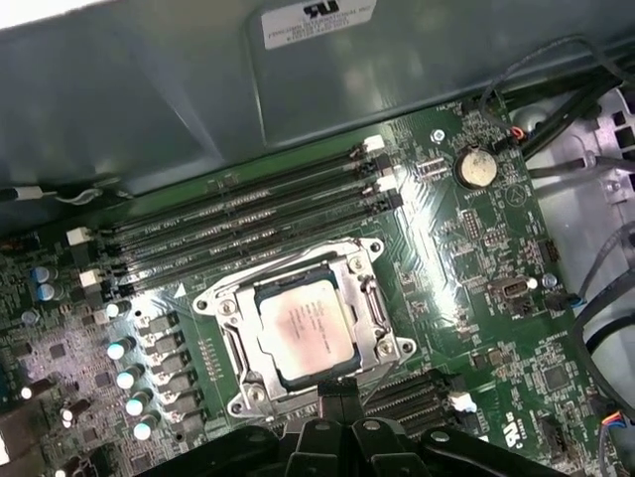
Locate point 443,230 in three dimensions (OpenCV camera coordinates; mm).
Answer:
(69, -7, 212)

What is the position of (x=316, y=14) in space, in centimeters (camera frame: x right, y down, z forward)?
(0.0, -5.6, 9.6)

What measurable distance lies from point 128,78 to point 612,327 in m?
0.267

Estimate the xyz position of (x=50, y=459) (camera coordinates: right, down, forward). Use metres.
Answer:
(-0.132, 0.107, 0.193)

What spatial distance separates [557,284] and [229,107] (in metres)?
0.195

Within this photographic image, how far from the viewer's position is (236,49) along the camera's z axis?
0.330ft

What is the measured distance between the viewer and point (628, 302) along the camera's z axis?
0.765ft

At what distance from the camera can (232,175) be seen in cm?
20.5

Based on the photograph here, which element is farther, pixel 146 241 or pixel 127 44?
pixel 146 241

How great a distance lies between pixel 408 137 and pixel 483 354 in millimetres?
124

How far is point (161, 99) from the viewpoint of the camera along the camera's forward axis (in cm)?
11.7

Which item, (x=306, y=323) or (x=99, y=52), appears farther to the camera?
(x=306, y=323)

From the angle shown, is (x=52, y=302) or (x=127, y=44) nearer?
(x=127, y=44)

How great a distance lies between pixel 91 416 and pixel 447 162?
0.226m

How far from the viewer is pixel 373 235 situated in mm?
209

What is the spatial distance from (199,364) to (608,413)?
21.8 centimetres

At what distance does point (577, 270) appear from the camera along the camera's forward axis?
0.231 m

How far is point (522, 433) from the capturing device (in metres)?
0.213

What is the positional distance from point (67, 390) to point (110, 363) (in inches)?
0.93

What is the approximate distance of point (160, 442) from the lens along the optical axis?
0.198 m

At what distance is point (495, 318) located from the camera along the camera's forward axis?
0.701ft

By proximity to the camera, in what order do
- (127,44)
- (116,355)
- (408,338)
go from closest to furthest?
(127,44) → (116,355) → (408,338)

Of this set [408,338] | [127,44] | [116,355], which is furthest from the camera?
[408,338]
